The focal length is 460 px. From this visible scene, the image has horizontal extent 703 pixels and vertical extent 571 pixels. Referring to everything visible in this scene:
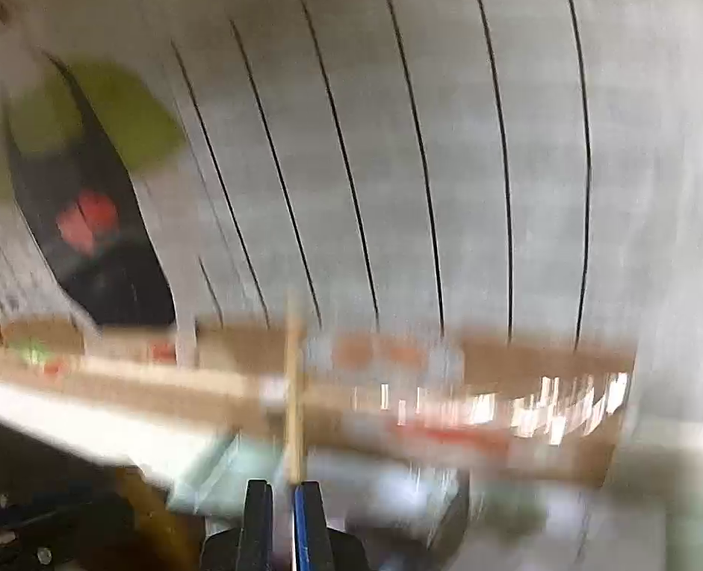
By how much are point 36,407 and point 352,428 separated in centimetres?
44.1

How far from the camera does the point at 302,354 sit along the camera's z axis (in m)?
0.316

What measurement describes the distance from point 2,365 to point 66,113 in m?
0.483

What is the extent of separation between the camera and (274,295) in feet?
0.993

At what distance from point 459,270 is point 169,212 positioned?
0.632 feet

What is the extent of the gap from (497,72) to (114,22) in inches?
8.72

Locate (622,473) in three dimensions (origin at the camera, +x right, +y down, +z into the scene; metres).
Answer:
(0.187, 0.112, 0.249)

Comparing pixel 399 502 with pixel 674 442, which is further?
pixel 399 502

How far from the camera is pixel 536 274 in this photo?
231 mm

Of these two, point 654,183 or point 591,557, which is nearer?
point 654,183

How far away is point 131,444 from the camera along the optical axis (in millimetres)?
392

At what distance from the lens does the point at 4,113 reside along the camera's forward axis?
294 millimetres

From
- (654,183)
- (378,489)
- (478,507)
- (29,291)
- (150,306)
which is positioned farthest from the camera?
(29,291)

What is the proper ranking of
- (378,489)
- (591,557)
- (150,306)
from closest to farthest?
(591,557), (378,489), (150,306)

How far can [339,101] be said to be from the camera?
22.1cm

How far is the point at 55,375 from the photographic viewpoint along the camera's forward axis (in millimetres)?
473

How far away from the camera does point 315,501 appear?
4.19 inches

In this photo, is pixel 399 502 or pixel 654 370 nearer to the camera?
pixel 654 370

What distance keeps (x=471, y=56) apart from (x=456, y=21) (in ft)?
0.058

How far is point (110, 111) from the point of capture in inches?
10.44

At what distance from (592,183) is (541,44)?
6.9 cm

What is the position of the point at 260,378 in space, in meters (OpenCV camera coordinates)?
(-0.071, 0.073, 0.349)

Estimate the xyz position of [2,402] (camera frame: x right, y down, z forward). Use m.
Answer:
(-0.508, 0.151, 0.514)
